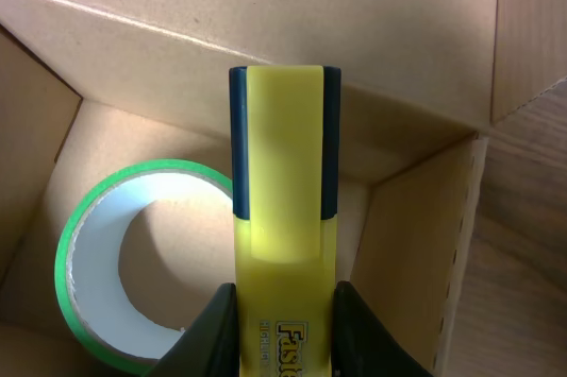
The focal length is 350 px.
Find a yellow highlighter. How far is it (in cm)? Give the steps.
Location: (283, 96)
Edge pixels: (234, 221), (335, 221)
Span in the image = 335 - 234 = 101 px
True span ≈ 2.3 cm
Depth = focal length · true span / span in the image = 350 · 2.3 / 101 = 8.0 cm
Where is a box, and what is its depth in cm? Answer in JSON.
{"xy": [62, 115], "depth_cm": 18.8}
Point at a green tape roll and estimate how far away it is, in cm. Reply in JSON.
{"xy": [120, 336], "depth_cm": 14.9}
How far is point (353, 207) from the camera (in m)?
0.20
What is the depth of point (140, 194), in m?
0.17
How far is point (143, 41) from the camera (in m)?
0.12
